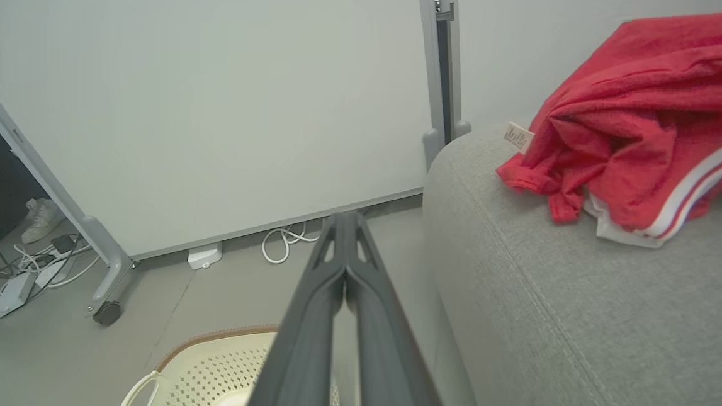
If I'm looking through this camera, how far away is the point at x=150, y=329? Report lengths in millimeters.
737
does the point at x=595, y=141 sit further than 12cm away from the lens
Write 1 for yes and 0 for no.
1
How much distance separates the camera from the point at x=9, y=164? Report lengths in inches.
49.1
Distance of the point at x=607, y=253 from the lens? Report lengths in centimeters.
22.9
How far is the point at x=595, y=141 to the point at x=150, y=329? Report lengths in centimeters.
94.1
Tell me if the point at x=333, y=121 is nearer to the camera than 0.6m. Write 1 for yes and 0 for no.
0
